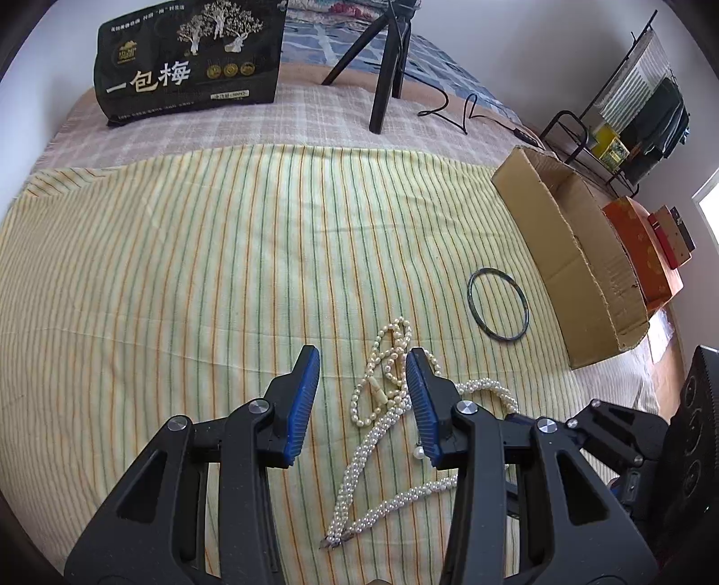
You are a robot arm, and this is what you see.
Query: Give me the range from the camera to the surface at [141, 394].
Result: Roughly 11.3 centimetres.
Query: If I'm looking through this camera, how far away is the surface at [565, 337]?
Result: Roughly 22.2 centimetres.
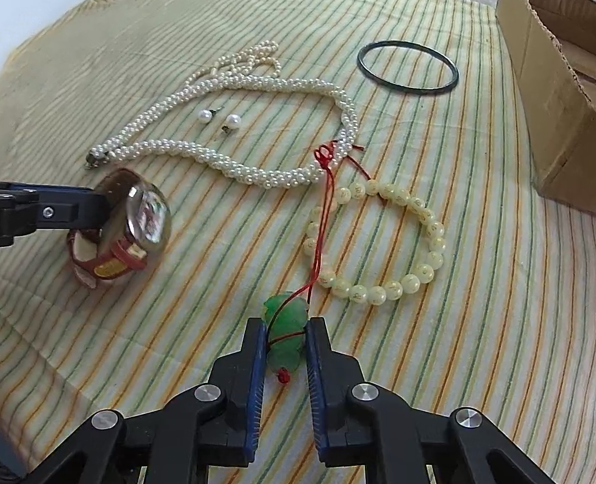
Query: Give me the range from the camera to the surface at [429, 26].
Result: Roughly 23.0 centimetres.
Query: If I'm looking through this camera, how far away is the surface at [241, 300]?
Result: Roughly 13.5 centimetres.
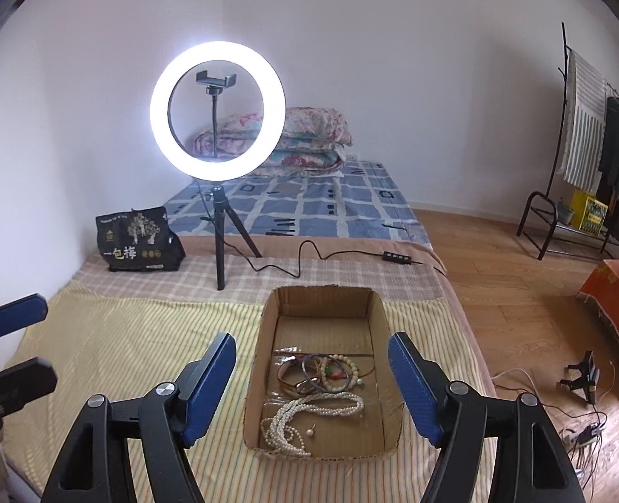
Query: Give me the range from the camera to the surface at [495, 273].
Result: Roughly 109.1 centimetres.
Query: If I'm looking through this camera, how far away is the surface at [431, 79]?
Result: Roughly 124.1 centimetres.
